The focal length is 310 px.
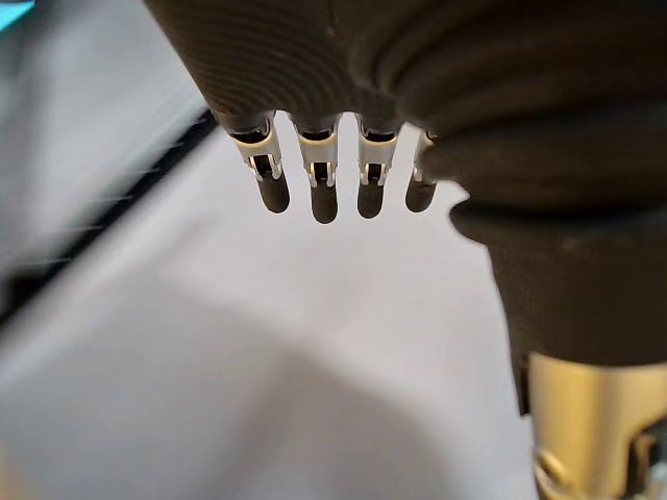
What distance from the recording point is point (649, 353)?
85 mm

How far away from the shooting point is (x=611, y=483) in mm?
107

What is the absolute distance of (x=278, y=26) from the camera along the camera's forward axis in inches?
2.06

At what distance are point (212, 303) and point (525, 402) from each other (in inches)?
24.81

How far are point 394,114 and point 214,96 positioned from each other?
0.05m

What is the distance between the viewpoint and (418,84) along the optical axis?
0.06 meters

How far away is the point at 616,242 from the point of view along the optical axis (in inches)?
2.15

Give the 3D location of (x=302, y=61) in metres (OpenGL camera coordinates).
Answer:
(-0.008, 0.040, -0.063)

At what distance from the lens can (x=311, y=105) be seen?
7.7 centimetres

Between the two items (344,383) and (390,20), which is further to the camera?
(344,383)

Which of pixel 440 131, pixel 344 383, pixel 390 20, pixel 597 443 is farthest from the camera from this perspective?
pixel 344 383

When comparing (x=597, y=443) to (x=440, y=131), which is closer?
(x=440, y=131)

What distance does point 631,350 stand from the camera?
0.09 m

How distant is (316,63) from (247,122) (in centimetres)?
3.3

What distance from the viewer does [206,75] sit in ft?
0.23

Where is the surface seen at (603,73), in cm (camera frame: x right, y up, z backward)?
(3.8, 2.7, -4.5)

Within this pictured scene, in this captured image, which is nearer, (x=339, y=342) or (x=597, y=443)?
(x=597, y=443)

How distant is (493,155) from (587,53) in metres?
0.02

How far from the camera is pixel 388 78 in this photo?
2.40 inches

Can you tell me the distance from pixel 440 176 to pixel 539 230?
1.07 inches

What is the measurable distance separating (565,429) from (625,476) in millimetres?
26

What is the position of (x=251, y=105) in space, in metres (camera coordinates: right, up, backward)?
(-0.023, 0.039, -0.080)

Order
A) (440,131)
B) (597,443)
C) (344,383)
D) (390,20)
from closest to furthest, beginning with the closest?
(390,20)
(440,131)
(597,443)
(344,383)
